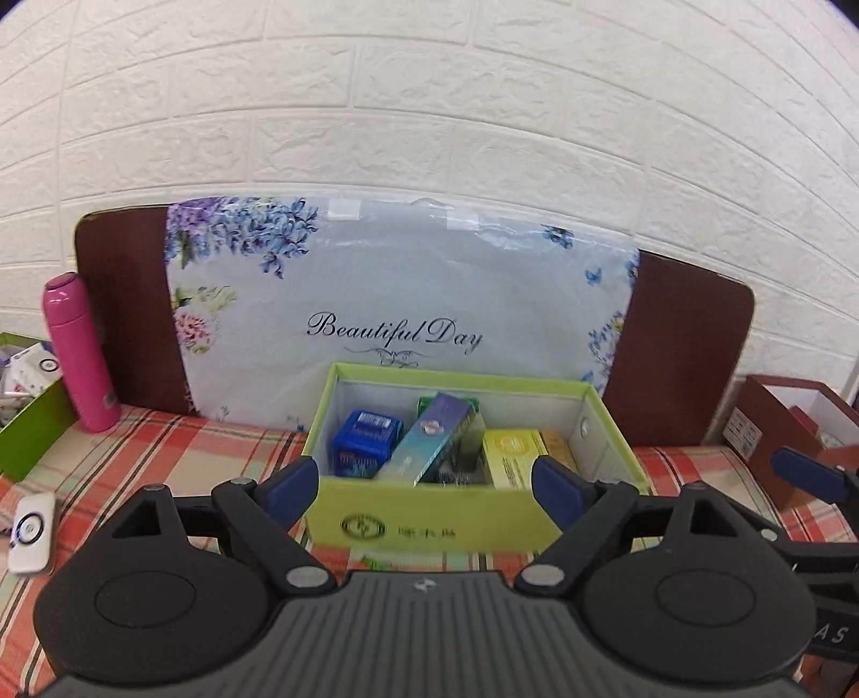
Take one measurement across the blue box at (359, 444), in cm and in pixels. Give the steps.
Actual size ~ 5.5 cm
Opposite edges: (333, 438), (391, 453)
Size in the image = sqrt((391 - 333)**2 + (453 - 438)**2) = 60 px
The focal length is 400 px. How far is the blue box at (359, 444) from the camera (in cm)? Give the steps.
Distance = focal length * actual size / size in the image = 400 * 5.5 / 60 = 36.7 cm
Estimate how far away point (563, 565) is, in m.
0.062
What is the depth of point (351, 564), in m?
0.296
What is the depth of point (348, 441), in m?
0.354
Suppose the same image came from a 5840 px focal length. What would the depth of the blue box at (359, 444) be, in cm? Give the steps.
Distance = focal length * actual size / size in the image = 5840 * 5.5 / 60 = 535.3 cm
